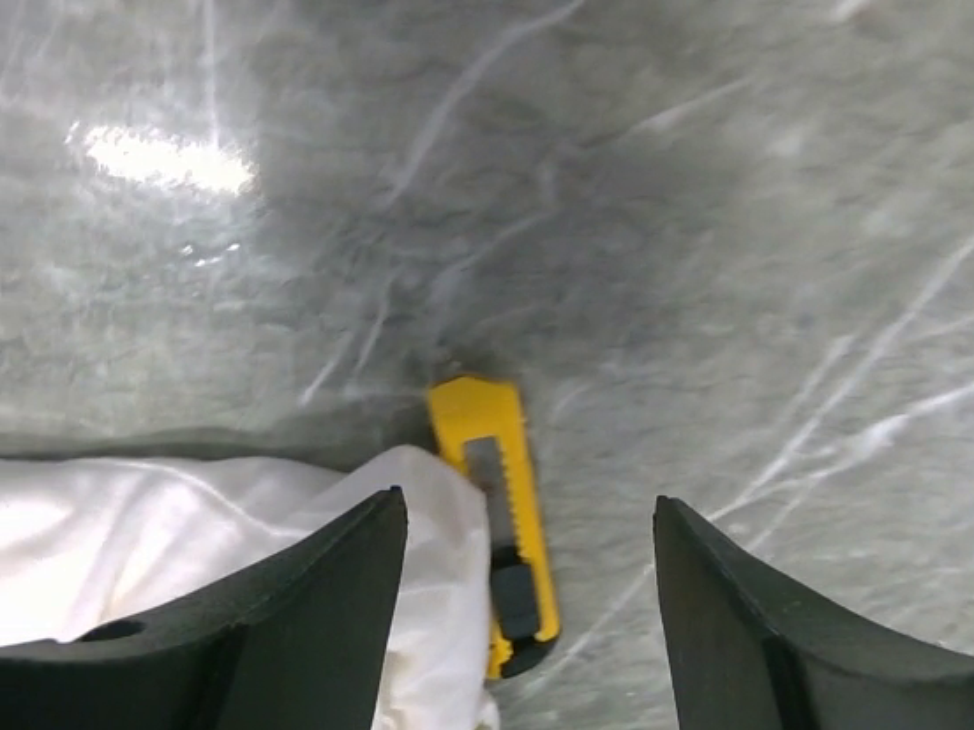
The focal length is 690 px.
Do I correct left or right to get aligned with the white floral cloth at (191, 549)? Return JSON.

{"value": "left"}

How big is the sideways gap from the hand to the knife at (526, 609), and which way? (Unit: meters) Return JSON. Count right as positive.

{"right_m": -0.004}

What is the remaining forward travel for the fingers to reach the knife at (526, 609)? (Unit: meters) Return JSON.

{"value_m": 0.014}

